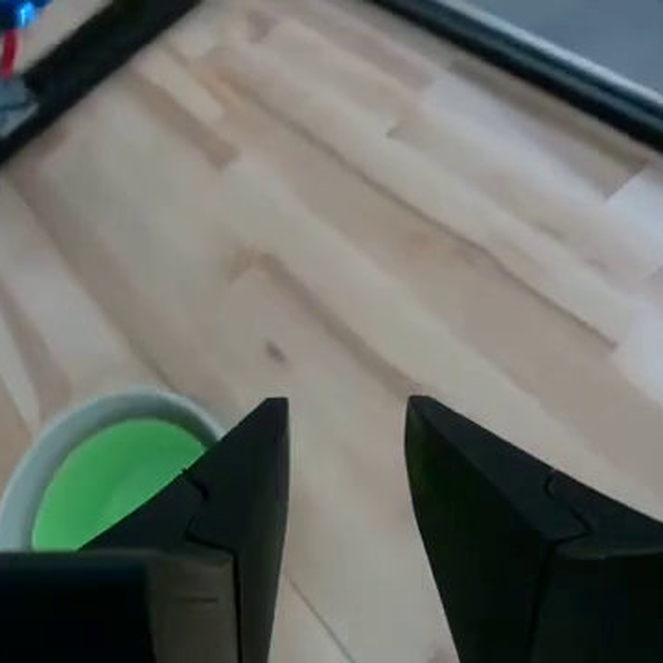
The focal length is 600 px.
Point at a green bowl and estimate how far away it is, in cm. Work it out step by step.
Pixel: (139, 453)
Opposite edges: (31, 532), (177, 426)
Span in pixels = √((177 - 31)² + (532 - 426)²) = 180 px
Real span ≈ 10.5 cm
Distance = focal length · real span / span in pixels = 600 · 10.5 / 180 = 35.0 cm
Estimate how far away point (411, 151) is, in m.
0.454
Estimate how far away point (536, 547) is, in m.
0.061
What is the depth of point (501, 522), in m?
0.069
